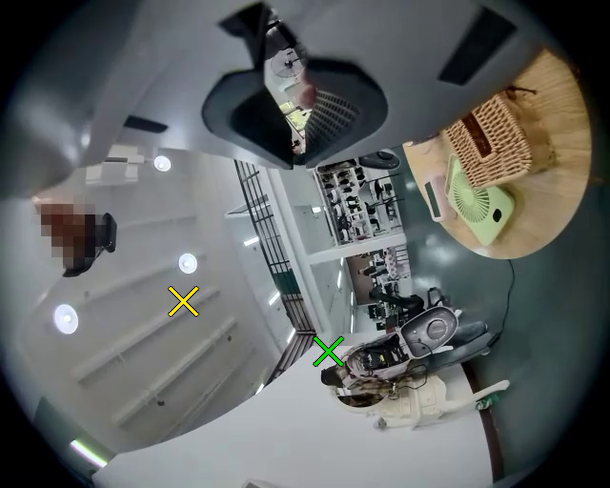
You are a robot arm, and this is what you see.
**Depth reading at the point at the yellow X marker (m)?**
3.67

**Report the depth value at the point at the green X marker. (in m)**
1.82

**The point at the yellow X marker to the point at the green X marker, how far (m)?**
4.63

